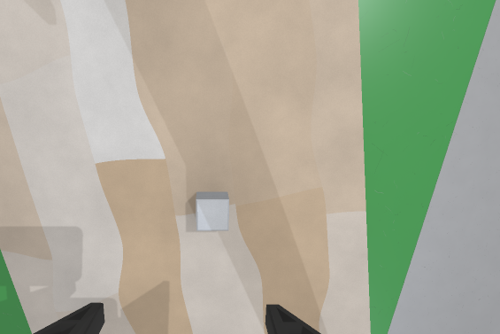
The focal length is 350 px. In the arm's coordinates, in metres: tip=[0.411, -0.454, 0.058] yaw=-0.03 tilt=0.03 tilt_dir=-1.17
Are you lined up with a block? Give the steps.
Block: at (212, 211)
Spot straight below the gripper: (195, 208)
Offset right in the picture ≈ 0.015 m
Offset up in the picture ≈ 0.004 m
Picture right, in the arm's axes = (cos(yaw), sin(yaw)) = (cos(-0.03), sin(-0.03)) = (1.000, -0.030)
Picture up, in the arm's axes = (-sin(yaw), cos(yaw)) = (0.030, 1.000)
Move = offset right × picture right + offset up × picture up = 0.015 × (1.000, -0.030) + 0.004 × (0.030, 1.000) = (0.015, 0.004) m
Goal = tip + move = (0.411, -0.454) + (0.015, 0.004) = (0.426, -0.450) m
Distance to move = √(0.015² + 0.004²) = 0.016 m
Lined up (within 0.02 m)? 0.016 < 0.02, so yes
